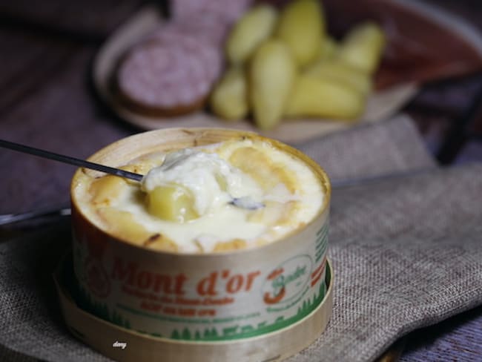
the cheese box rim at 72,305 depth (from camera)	492 millimeters
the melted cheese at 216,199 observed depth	482 millimeters
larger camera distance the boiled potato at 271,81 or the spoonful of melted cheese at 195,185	the boiled potato
